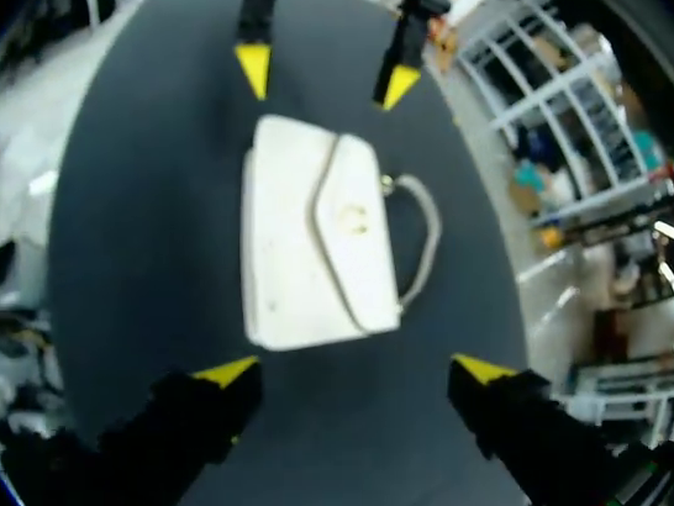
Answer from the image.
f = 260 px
camera-to-bag at column 311, row 233 distance: 21.1 cm
pixel column 443, row 469 distance from viewpoint: 26.1 cm
nearest to cam (pixel column 212, row 240|pixel column 464, row 185): Pixel column 212, row 240
closer: pixel column 304, row 365 or pixel column 426, row 315: Pixel column 304, row 365
pixel column 412, row 133 distance from viewpoint: 39.8 cm
